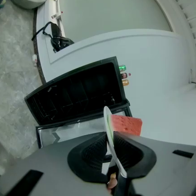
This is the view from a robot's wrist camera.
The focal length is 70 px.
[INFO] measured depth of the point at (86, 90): 831 mm.
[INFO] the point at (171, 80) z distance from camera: 685 mm.
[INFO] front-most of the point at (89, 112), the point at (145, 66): The point at (89, 112).
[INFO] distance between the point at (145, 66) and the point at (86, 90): 820 mm.
